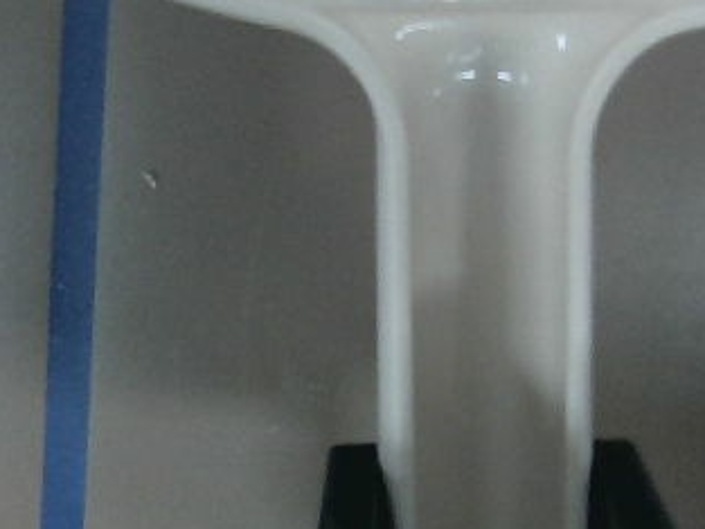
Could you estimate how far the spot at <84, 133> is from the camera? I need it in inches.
9.4 in
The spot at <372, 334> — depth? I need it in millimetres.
236 mm
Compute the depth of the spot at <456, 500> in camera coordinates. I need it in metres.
0.152 m
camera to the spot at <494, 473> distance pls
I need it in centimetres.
15.1 cm
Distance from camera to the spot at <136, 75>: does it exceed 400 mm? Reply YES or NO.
NO
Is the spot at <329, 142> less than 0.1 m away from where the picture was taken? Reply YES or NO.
NO
